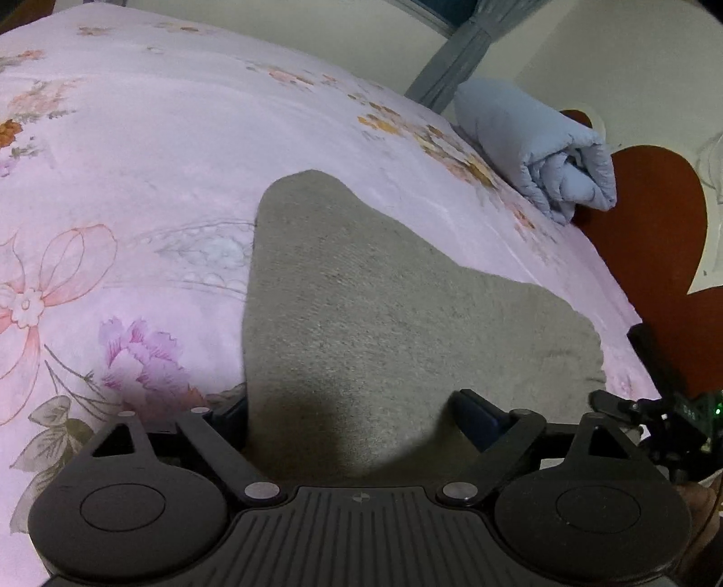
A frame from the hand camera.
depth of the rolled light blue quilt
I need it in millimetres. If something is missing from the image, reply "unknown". 767 mm
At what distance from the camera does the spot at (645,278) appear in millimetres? 849 mm
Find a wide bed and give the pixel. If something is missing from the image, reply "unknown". (171,149)
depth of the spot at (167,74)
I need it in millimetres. 302 mm
